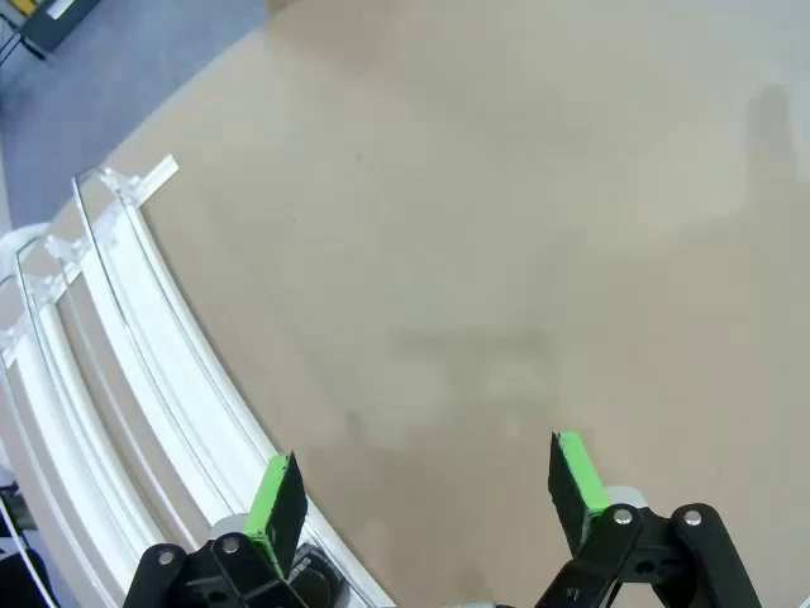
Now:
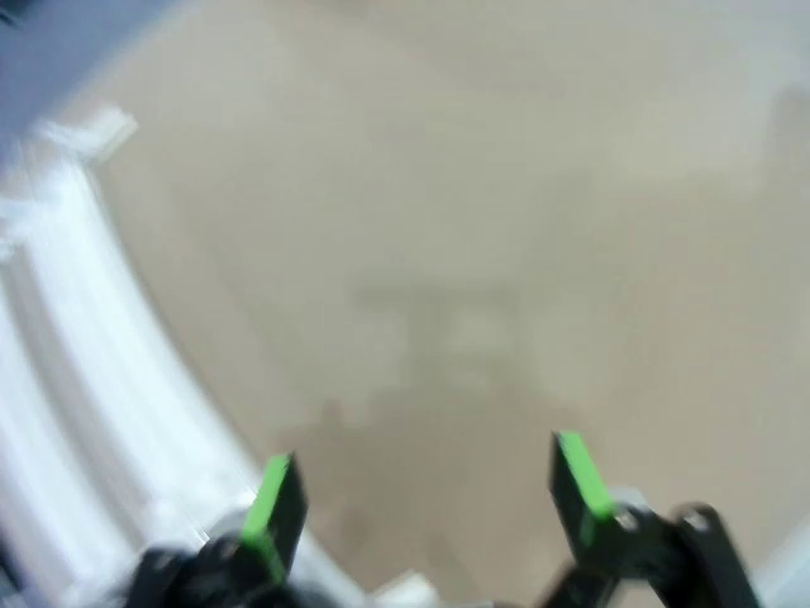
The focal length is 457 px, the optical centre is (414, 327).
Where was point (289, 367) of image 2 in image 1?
[332, 400]
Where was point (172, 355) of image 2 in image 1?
[223, 387]
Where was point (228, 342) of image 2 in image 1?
[276, 376]
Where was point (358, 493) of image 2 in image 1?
[395, 517]
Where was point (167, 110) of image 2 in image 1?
[216, 159]
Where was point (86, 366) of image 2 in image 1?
[139, 395]
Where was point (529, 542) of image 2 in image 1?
hidden
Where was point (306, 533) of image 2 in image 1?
[345, 554]
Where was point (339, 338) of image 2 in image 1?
[379, 374]
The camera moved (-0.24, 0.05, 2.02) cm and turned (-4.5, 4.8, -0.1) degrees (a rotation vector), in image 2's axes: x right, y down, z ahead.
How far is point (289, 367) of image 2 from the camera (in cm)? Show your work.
Same point in image 1: (332, 400)
Lens distortion: small
With the camera's turn undone = (332, 400) rotated by (4.5, -4.8, 0.1) degrees = (293, 364)
Shift in x = 293 - 289 = 4 px, too small to triangulate
Estimated depth ≈ 23.4 cm
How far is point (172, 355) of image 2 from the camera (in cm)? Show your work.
Same point in image 1: (223, 387)
Lens distortion: too large to triangulate
Estimated depth ≈ 23.2 cm
